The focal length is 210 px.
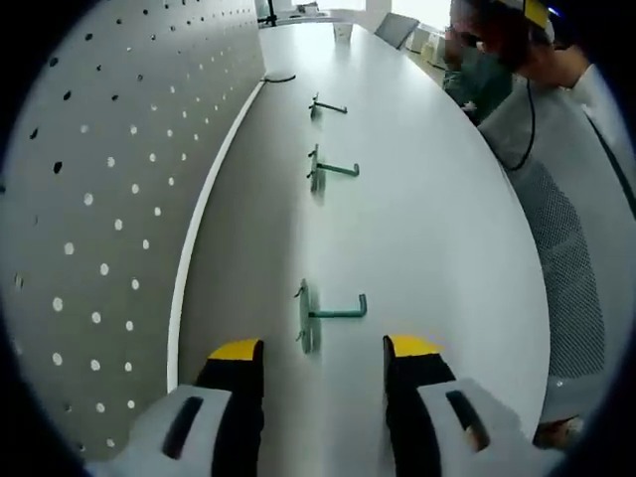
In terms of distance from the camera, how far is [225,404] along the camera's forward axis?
0.171 feet

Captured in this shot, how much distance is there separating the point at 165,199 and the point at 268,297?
10.2 cm

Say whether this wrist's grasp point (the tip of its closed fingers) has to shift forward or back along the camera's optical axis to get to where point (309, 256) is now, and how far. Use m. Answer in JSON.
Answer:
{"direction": "forward", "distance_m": 0.023}

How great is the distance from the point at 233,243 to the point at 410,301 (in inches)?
5.38

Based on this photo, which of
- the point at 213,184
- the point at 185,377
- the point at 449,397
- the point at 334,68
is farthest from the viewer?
the point at 334,68

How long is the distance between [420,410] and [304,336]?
8.5cm

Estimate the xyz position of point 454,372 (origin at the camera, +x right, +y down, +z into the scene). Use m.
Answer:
(0.096, 0.093, 0.107)

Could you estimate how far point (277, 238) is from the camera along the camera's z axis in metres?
0.154

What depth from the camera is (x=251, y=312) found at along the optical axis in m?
0.130

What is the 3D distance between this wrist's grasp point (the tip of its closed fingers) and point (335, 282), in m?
0.030

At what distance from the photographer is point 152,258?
104mm

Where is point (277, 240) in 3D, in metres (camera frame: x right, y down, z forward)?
(-0.032, -0.001, 0.153)

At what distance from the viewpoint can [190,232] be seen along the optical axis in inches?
5.89

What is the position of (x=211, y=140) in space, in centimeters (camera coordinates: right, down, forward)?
(-10.8, -10.0, 16.8)

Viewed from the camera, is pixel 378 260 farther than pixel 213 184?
No

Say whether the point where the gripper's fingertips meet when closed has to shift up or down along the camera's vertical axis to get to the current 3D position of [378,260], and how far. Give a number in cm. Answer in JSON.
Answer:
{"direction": "up", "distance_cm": 3.8}

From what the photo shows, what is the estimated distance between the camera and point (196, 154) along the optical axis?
0.484 ft

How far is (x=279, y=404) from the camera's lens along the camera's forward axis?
0.104 metres

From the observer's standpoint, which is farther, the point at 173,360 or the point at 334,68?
the point at 334,68

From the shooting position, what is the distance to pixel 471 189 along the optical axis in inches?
6.86

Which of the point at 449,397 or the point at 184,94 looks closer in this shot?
the point at 449,397

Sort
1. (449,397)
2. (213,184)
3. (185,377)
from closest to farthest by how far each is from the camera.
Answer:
(449,397)
(185,377)
(213,184)

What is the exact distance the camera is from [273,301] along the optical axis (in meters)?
0.134

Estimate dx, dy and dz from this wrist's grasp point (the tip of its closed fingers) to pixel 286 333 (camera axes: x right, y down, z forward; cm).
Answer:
(-1.9, 0.8, 0.1)

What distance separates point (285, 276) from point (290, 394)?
0.080 meters

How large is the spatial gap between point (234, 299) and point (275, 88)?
12.50 inches

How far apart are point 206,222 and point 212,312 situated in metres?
0.077
